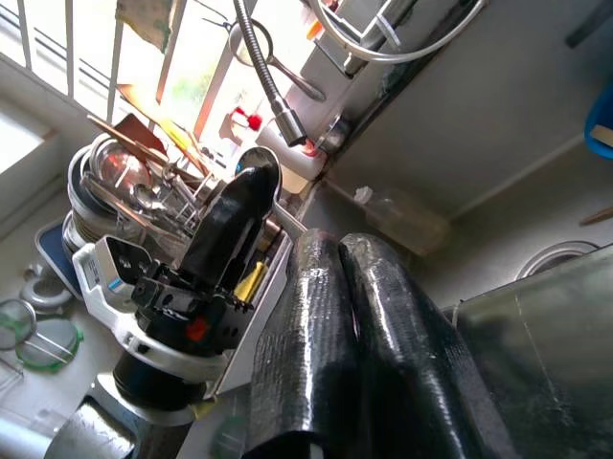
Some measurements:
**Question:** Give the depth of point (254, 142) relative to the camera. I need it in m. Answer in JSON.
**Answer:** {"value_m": 0.72}

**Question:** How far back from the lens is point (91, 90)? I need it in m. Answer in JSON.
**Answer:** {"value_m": 0.91}

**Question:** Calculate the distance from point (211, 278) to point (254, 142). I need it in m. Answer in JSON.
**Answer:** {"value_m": 0.54}

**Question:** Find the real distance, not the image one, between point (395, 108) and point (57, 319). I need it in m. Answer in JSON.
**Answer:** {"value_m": 1.06}

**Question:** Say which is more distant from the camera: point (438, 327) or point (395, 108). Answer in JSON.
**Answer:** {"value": "point (395, 108)"}

